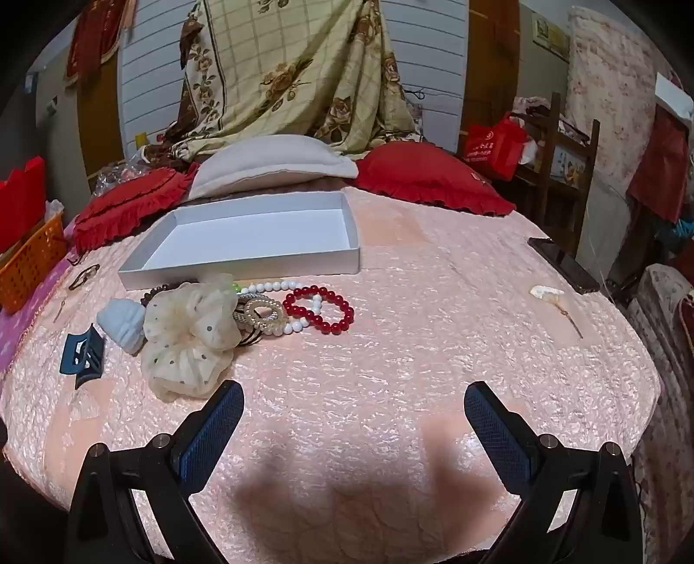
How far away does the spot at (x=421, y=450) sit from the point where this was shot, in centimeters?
Roughly 16.3 centimeters
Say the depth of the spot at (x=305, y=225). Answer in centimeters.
Roughly 40.3 centimeters
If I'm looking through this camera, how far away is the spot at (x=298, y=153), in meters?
Roughly 0.492 meters
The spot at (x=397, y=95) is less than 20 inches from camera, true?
No
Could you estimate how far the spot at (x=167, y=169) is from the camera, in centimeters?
Roughly 48.8 centimeters
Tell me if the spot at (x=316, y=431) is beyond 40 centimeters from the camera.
No
